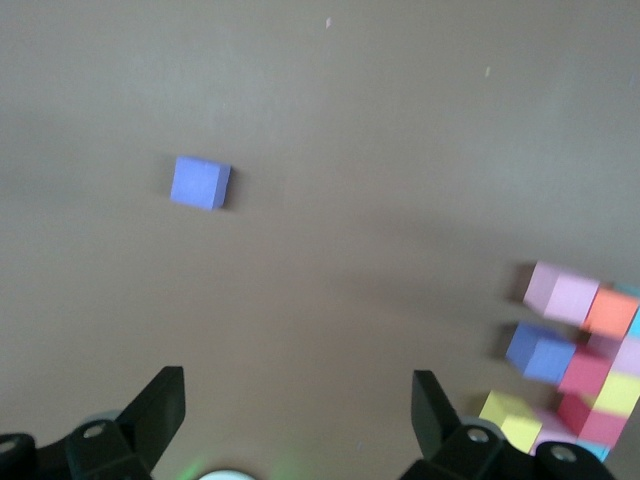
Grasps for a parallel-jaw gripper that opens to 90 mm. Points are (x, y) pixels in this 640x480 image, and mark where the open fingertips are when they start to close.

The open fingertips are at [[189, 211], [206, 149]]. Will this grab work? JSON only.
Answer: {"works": true}

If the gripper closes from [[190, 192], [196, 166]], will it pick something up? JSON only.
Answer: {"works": false, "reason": "too_narrow"}

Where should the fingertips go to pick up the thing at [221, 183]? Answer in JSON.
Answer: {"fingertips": [[197, 209], [211, 153]]}

